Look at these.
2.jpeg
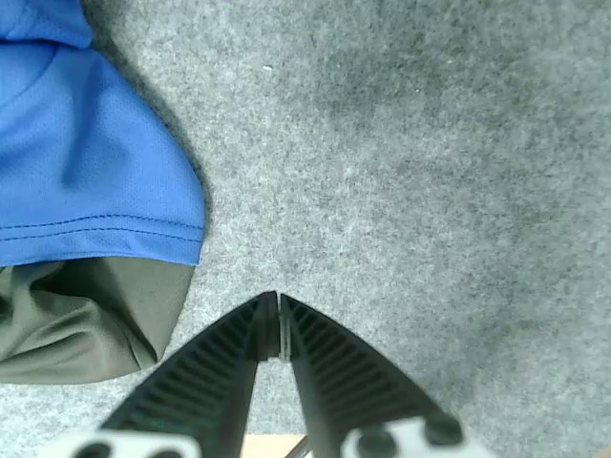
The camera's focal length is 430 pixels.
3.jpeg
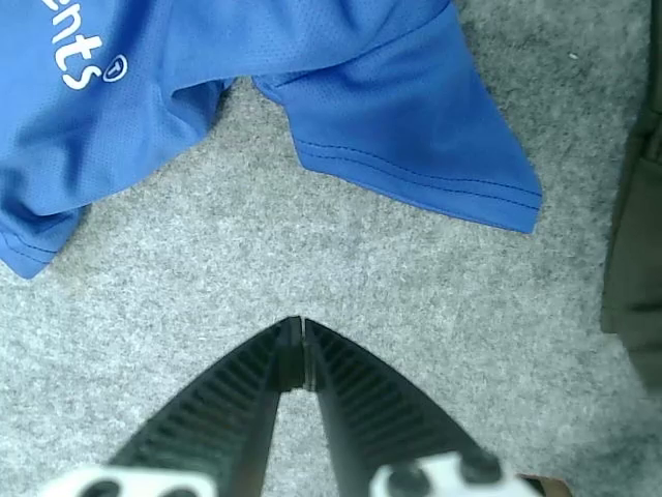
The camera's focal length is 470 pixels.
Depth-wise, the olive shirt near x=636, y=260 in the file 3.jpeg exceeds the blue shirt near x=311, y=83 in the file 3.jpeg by 4.6 centimetres.
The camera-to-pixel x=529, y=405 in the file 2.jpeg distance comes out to 24.8 centimetres.
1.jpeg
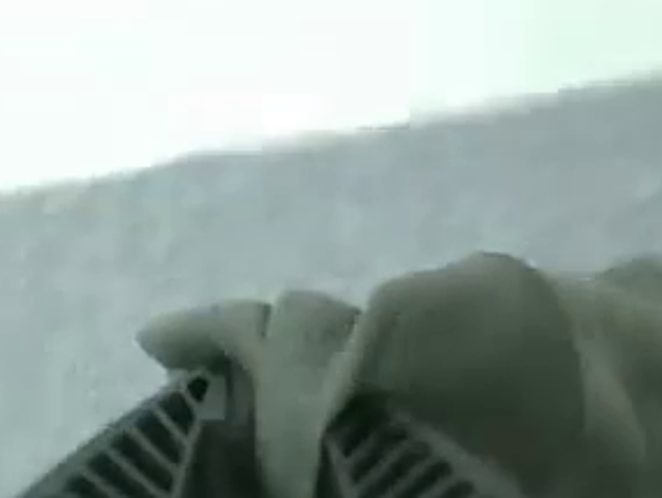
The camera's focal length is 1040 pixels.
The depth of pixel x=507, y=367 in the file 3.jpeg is 22.3 centimetres.
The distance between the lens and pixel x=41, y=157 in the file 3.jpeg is 18.4 centimetres.
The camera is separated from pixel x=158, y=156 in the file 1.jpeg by 58.9 centimetres.
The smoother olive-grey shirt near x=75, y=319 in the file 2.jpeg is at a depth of 18.5 centimetres.
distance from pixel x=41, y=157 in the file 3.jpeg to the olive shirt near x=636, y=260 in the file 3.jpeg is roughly 25.2 centimetres
